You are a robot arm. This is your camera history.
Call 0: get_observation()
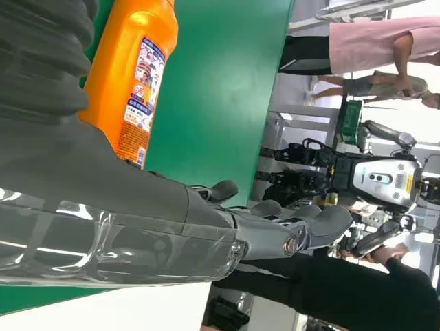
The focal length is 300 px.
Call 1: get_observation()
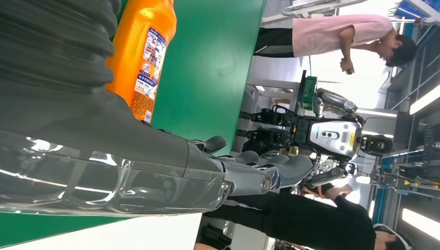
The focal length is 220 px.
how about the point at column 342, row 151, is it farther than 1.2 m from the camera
yes
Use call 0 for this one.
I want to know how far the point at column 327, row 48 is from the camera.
I'd say 1.75 m.
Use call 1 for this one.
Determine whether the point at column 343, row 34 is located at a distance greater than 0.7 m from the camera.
yes
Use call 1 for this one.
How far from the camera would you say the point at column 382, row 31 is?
That's 1.62 m.
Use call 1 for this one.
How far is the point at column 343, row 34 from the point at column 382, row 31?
It's about 0.27 m.
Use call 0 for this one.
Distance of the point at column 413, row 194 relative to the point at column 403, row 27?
Roughly 0.92 m.
